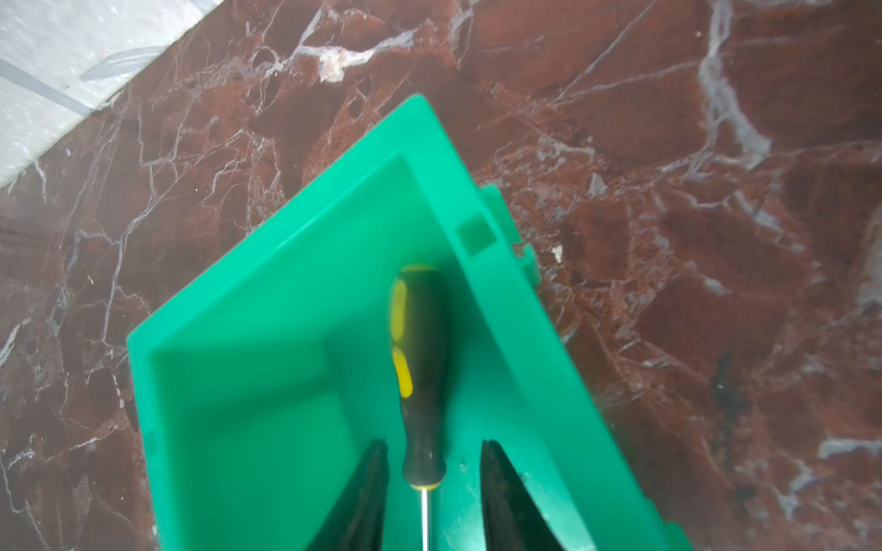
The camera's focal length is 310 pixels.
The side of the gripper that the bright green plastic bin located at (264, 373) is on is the left.
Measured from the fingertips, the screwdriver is five centimetres away.
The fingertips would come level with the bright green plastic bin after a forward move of four centimetres.
